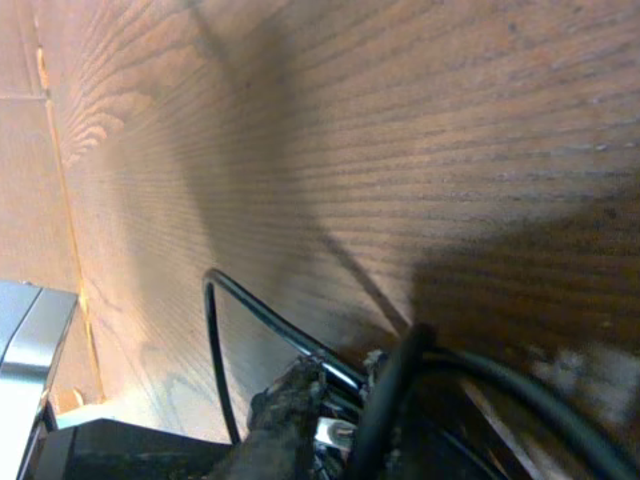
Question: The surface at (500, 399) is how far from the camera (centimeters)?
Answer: 8.7cm

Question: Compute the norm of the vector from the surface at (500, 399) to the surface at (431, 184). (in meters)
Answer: 0.047m

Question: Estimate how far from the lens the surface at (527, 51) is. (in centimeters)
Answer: 7.1cm

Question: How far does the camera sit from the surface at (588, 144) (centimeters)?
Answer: 6.5cm

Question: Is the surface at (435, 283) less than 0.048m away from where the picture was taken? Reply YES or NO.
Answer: NO

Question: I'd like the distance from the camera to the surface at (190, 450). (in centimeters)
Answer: 15.6cm

